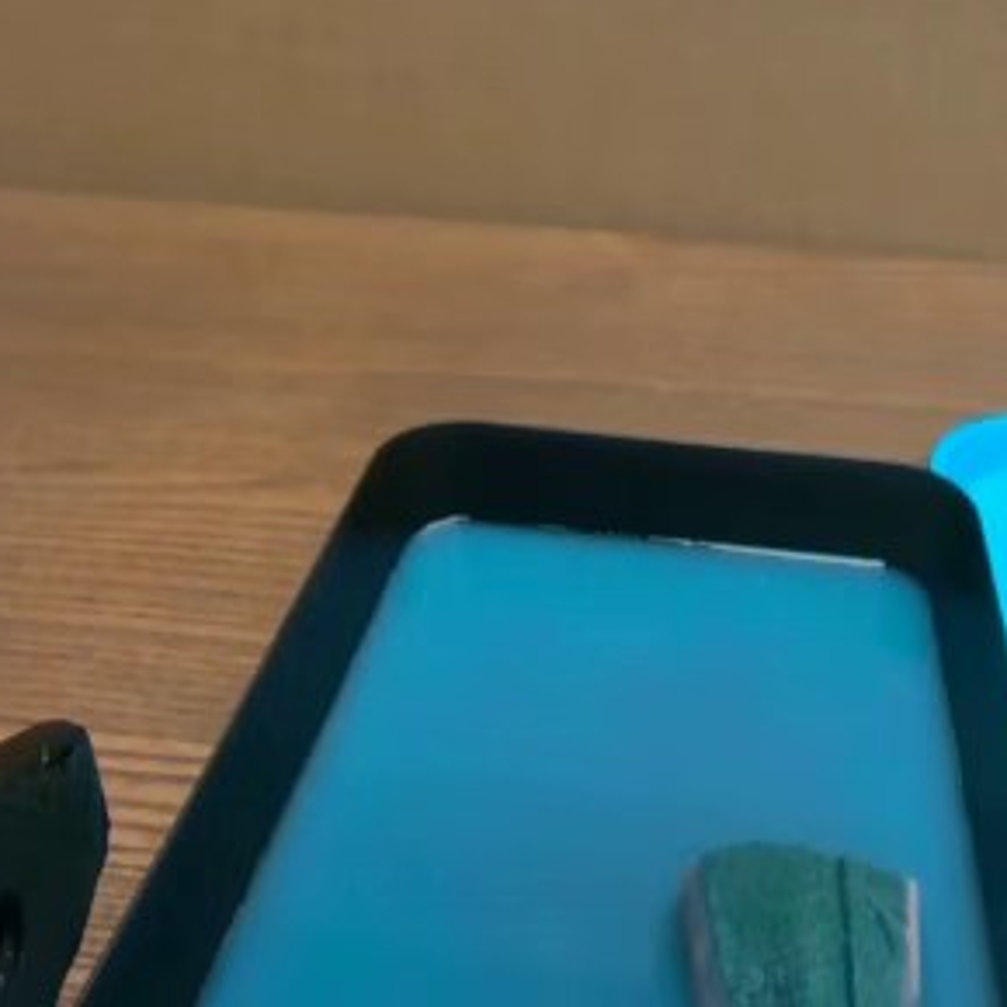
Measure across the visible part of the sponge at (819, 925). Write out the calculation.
Real size ≈ 4.9 cm
Edge pixels: (685, 925), (918, 925)
Apparent size = 918 - 685 = 233 px
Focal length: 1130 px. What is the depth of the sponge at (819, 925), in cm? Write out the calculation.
Depth = focal length × real size / apparent size = 1130 × 4.9 / 233 = 23.8 cm
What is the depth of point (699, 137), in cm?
60.0
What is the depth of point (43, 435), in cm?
42.5
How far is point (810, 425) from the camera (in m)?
0.455
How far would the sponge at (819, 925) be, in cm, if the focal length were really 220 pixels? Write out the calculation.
Depth = focal length × real size / apparent size = 220 × 4.9 / 233 = 4.6 cm
